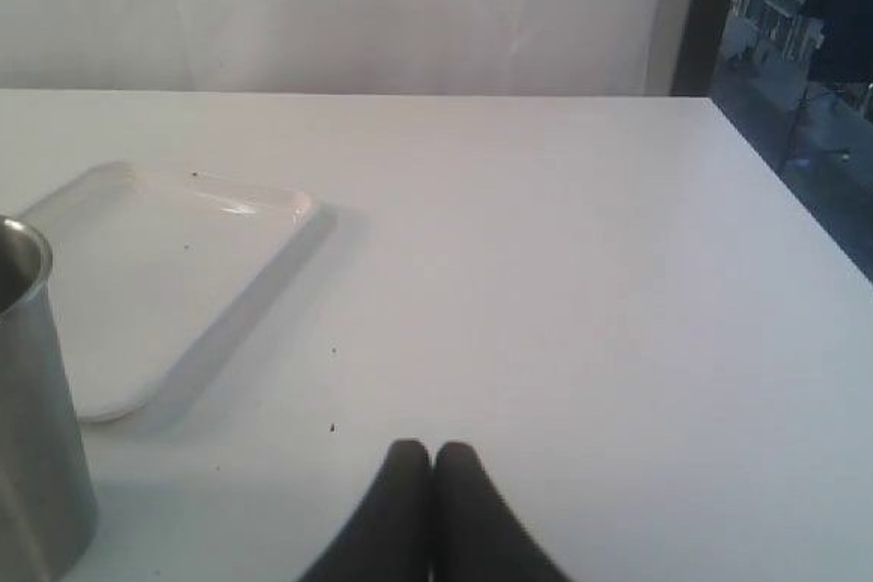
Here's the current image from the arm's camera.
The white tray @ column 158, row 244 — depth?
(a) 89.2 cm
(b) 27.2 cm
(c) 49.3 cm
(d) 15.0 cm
c

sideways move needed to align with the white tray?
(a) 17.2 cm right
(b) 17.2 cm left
b

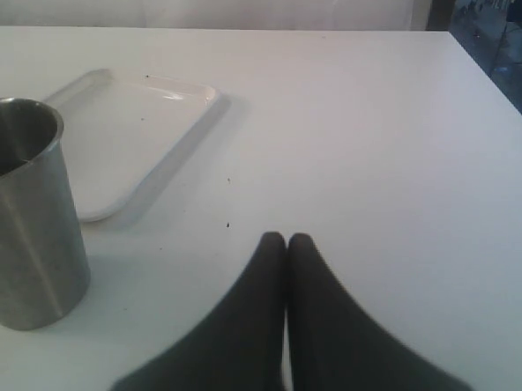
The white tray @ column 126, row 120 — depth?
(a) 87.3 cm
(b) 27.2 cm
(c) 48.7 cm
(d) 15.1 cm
c

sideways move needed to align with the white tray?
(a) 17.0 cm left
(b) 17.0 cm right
a

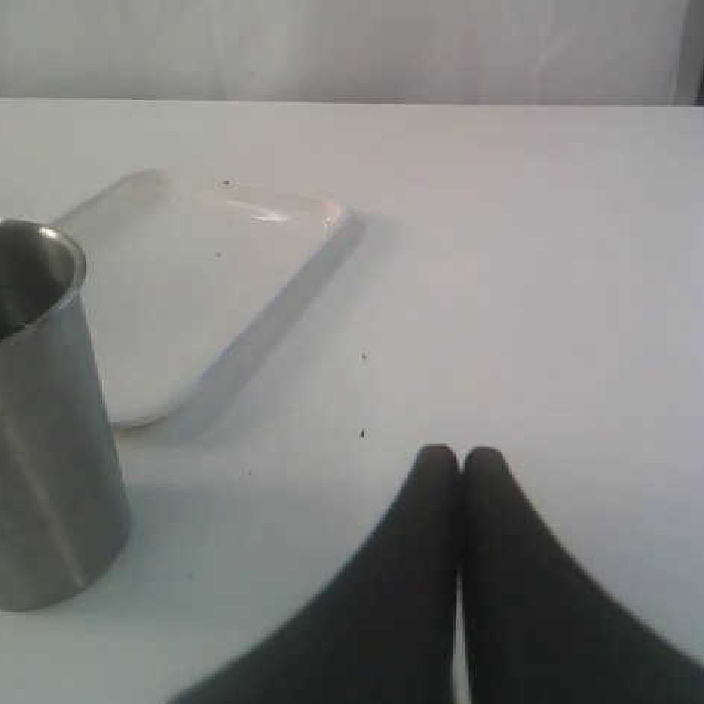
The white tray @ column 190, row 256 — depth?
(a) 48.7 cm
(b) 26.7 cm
a

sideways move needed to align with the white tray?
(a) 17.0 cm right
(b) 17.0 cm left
b

